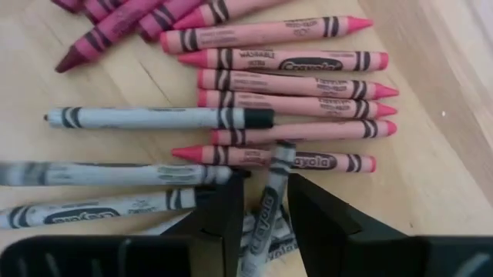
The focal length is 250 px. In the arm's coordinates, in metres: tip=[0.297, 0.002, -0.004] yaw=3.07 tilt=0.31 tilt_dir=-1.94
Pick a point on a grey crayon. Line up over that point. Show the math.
Grey crayon: pixel (29, 215)
Spot straight below the gripper: (269, 182)
Offset right in the picture ≈ -0.098 m
Offset up in the picture ≈ -0.011 m
Picture right, in the arm's axes = (cos(yaw), sin(yaw)) = (cos(3.07), sin(3.07)) = (-0.997, 0.072)
Picture up, in the arm's axes = (-sin(yaw), cos(yaw)) = (-0.072, -0.997)
Move = offset right × picture right + offset up × picture up = -0.098 × (-0.997, 0.072) + (-0.011) × (-0.072, -0.997) = (0.098, 0.004) m
Target = tip + move = (0.297, 0.002) + (0.098, 0.004) = (0.395, 0.006) m
Length of the move = √(0.098² + 0.004²) = 0.098 m
Lined up before moving (within 0.02 m)? 0.098 ≥ 0.02, so no
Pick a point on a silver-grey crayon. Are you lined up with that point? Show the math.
Silver-grey crayon: pixel (29, 173)
Spot straight below the gripper: (269, 182)
Offset right in the picture ≈ -0.095 m
Offset up in the picture ≈ 0.006 m
Picture right, in the arm's axes = (cos(yaw), sin(yaw)) = (cos(3.07), sin(3.07)) = (-0.997, 0.072)
Picture up, in the arm's axes = (-sin(yaw), cos(yaw)) = (-0.072, -0.997)
Move = offset right × picture right + offset up × picture up = -0.095 × (-0.997, 0.072) + 0.006 × (-0.072, -0.997) = (0.094, -0.013) m
Target = tip + move = (0.297, 0.002) + (0.094, -0.013) = (0.391, -0.011) m
Length of the move = √(0.094² + (-0.013)²) = 0.095 m
Lined up (within 0.02 m)? 0.095 ≥ 0.02, so no
